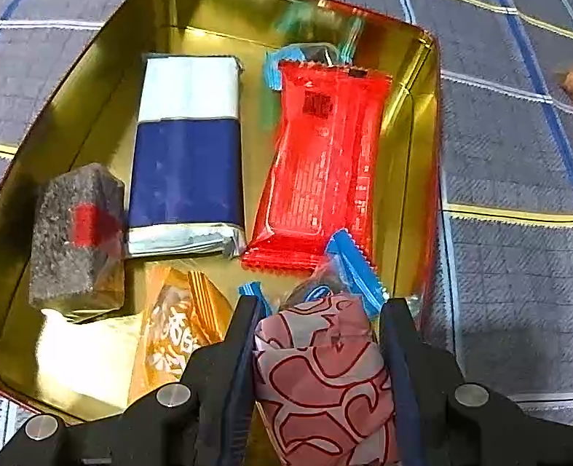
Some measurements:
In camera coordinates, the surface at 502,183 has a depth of 25.2 cm.
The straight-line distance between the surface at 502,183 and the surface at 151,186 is 20.2 cm.
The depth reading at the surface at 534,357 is 20.8 cm.
